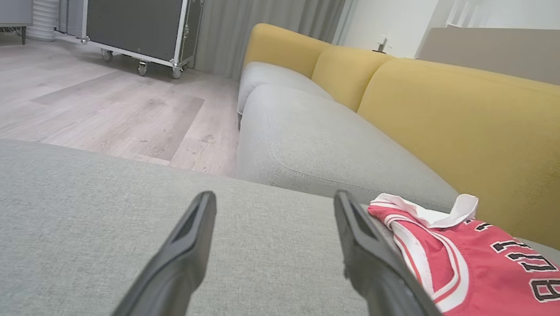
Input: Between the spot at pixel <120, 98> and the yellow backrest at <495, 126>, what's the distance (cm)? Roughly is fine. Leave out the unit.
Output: 182
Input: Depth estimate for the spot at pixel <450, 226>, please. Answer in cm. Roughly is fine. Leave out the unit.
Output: 39
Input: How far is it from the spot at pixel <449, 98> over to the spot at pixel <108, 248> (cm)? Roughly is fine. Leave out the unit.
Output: 110
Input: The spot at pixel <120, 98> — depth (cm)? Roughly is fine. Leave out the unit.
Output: 177
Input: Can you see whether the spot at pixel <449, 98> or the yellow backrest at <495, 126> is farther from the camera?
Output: spot at pixel <449, 98>
